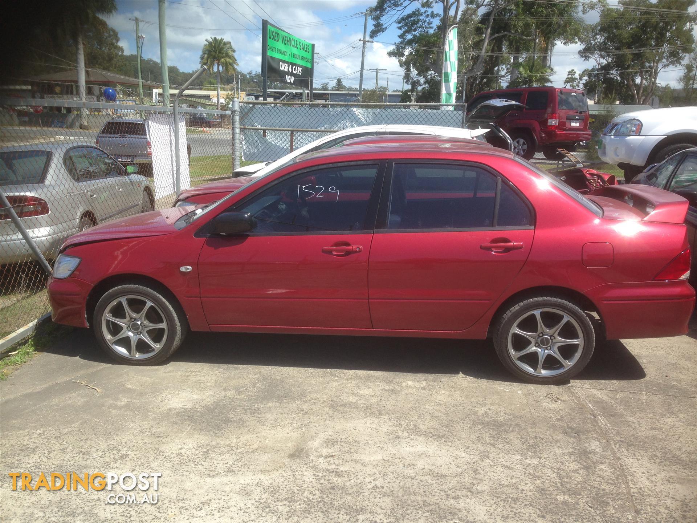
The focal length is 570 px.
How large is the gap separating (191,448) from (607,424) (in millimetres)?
2539

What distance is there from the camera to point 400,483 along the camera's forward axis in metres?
2.97

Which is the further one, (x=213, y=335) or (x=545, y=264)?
(x=213, y=335)

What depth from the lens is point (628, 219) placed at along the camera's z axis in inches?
156

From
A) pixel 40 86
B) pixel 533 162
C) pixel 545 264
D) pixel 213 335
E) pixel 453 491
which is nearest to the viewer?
pixel 40 86

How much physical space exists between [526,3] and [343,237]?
105 ft

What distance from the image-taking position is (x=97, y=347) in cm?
475

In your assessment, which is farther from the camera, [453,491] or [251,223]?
[251,223]

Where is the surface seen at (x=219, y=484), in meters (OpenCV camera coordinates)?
(-0.67, 1.16, 2.96)

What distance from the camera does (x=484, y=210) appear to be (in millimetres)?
3992

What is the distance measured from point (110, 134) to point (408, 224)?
595 centimetres

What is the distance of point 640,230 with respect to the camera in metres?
3.86

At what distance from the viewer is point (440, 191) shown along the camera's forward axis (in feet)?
13.5

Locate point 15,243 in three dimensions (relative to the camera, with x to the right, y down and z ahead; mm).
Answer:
(-3276, -177, 5629)

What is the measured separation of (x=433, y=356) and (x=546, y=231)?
4.49ft

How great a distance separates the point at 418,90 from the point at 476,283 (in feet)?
113

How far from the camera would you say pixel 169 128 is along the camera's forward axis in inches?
360

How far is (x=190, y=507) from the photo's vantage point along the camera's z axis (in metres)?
2.80

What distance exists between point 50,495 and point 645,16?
1775 inches

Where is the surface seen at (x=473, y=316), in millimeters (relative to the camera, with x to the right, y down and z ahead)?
(884, 388, 4031)

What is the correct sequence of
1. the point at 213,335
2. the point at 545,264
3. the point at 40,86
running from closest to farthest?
the point at 40,86 < the point at 545,264 < the point at 213,335

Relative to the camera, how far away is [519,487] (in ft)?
9.68

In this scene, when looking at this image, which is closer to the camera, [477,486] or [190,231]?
[477,486]
